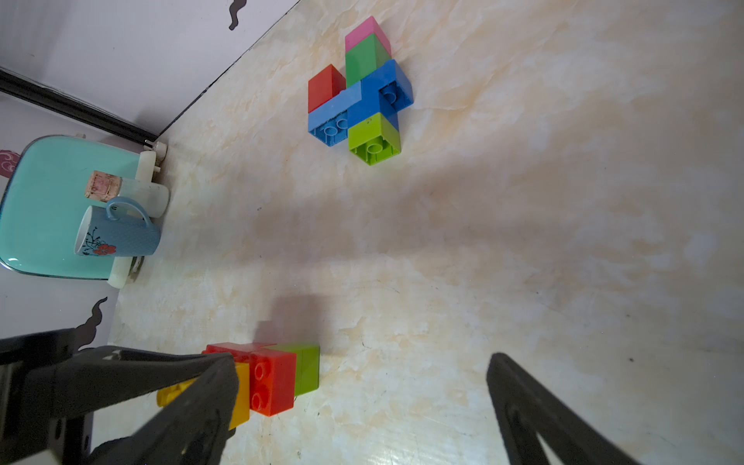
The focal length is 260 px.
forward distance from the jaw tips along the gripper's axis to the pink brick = 21.4 cm
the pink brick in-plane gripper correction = right: 0.3 cm and up: 12.9 cm
